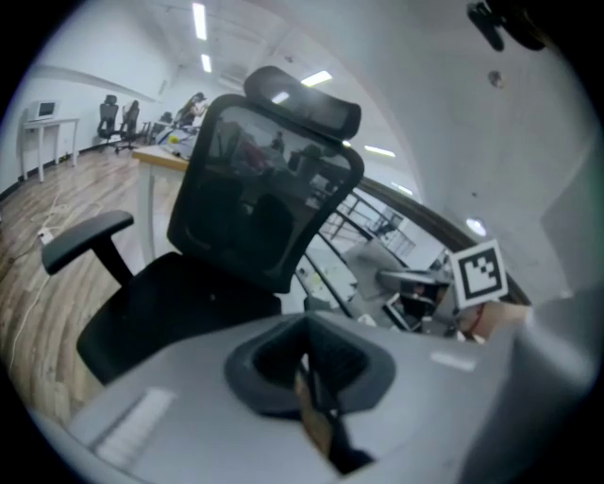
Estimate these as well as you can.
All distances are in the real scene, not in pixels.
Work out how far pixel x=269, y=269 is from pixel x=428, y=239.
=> 5502 millimeters
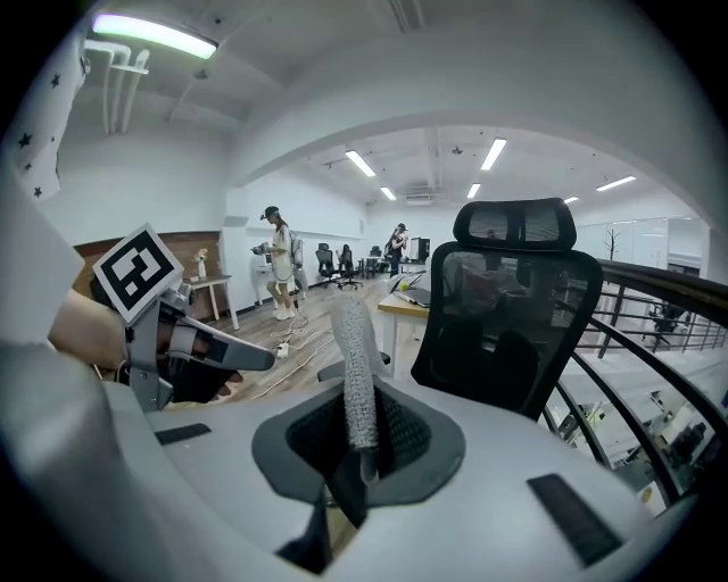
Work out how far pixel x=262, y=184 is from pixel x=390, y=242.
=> 2797 millimeters
